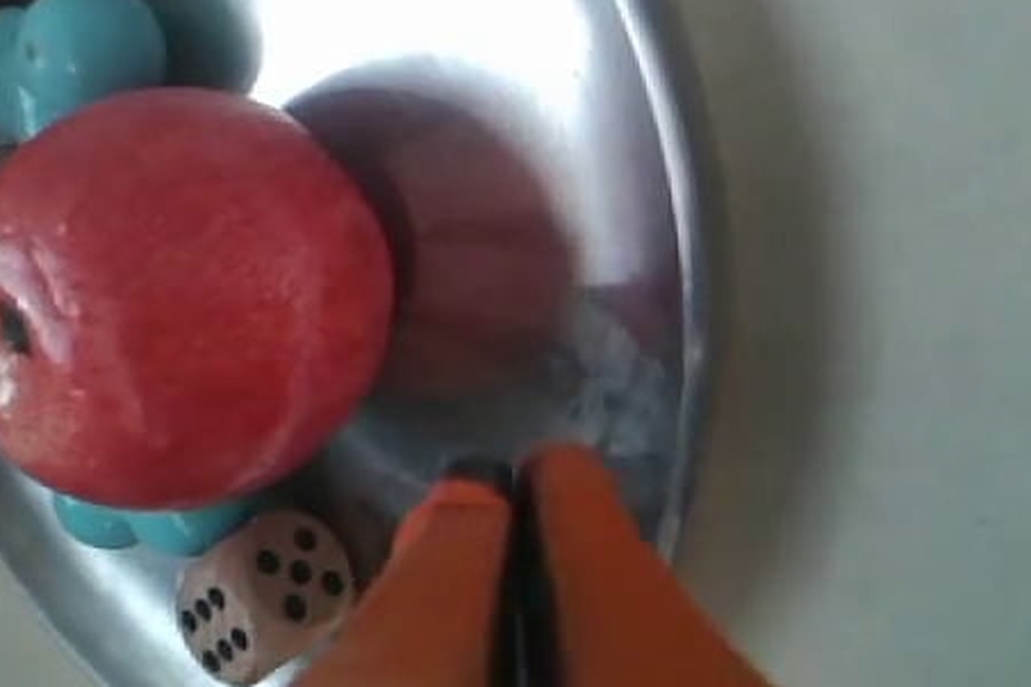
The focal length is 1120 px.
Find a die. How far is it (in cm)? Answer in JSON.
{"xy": [269, 592], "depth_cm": 24.6}
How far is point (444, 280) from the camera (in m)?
0.233
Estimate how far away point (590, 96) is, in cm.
20.2
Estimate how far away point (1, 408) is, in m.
0.200
